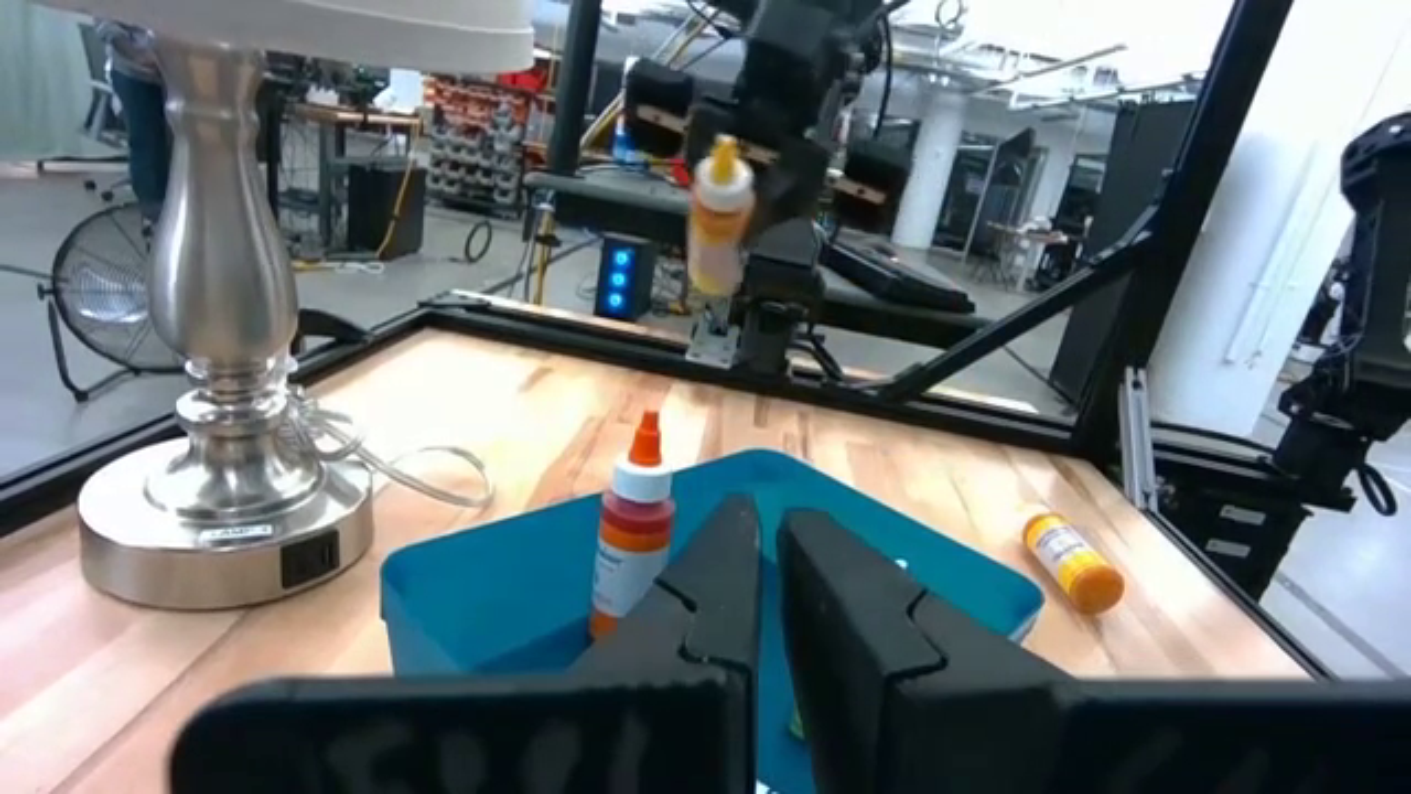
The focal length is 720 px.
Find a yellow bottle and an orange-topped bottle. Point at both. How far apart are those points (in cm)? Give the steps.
Yellow bottle: at (1085, 574), depth ≈ 52.2 cm
Orange-topped bottle: at (640, 508), depth ≈ 31.9 cm
Gap in the image plane ≈ 31.7 cm
Depth gap = 52.2 - 31.9 = 20.3 cm
Distance = sqrt(gap in the image plane^2 + depth gap^2) = sqrt(31.7^2 + 20.3^2) = 37.6 cm
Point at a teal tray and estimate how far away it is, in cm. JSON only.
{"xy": [488, 587], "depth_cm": 33.7}
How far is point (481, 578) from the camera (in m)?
0.334
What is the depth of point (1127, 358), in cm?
87.8
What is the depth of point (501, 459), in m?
0.608
